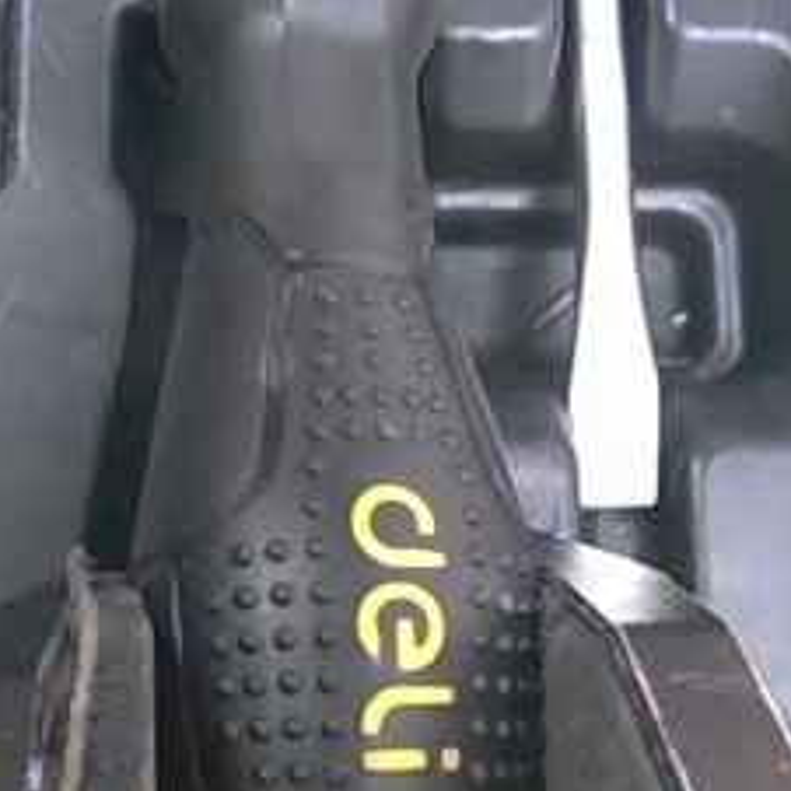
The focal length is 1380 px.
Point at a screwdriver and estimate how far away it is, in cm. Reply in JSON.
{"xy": [330, 544], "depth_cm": 7.9}
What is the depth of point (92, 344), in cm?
11.2
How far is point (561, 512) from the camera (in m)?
0.109
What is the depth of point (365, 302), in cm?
8.6
